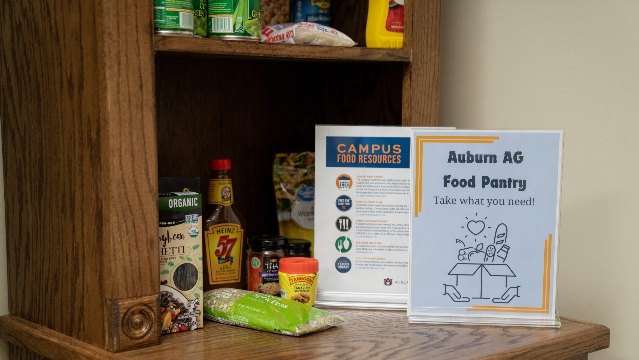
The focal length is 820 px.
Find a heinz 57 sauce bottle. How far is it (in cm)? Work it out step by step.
Location: (224, 232)
Edge pixels: (218, 159), (226, 287)
Size in pixels = sqrt((226 - 218)^2 + (287 - 159)^2) = 128 px
True size ≈ 19.9 cm
Depth = focal length * true size / size in pixels = 820 * 19.9 / 128 = 127.5 cm
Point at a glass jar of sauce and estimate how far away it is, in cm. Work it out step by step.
Location: (265, 263)
Edge pixels: (262, 293), (267, 235)
Size in pixels = sqrt((267 - 262)^2 + (293 - 235)^2) = 58 px
True size ≈ 8.9 cm
Depth = focal length * true size / size in pixels = 820 * 8.9 / 58 = 125.8 cm
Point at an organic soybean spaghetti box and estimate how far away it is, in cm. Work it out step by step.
Location: (180, 261)
Edge pixels: (180, 191), (180, 330)
Size in pixels = 330 - 191 = 139 px
True size ≈ 18.9 cm
Depth = focal length * true size / size in pixels = 820 * 18.9 / 139 = 111.5 cm
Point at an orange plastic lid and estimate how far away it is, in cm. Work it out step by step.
Location: (299, 265)
Edge pixels: (280, 265), (319, 265)
Size in pixels = 319 - 280 = 39 px
True size ≈ 5.7 cm
Depth = focal length * true size / size in pixels = 820 * 5.7 / 39 = 119.8 cm
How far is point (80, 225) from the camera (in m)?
1.08
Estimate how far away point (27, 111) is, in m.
1.17
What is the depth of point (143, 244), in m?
1.06
